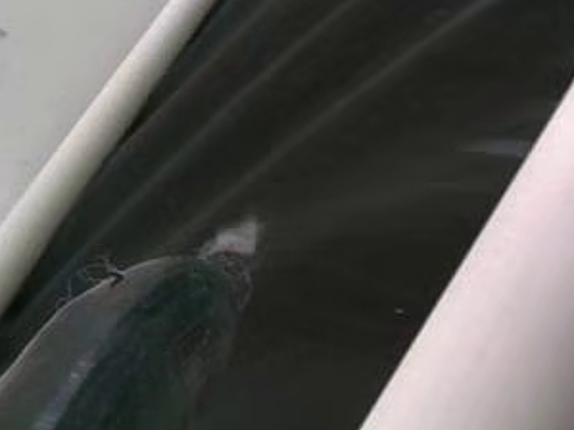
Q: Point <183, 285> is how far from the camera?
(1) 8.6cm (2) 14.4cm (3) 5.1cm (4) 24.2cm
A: (1)
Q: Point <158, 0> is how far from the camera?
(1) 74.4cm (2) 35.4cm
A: (1)
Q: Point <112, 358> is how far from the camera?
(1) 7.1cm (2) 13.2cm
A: (1)
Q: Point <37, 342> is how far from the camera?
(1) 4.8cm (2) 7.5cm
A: (2)
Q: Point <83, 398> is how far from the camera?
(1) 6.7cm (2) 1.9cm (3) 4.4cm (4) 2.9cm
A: (1)
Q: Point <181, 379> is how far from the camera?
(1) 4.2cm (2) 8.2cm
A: (2)
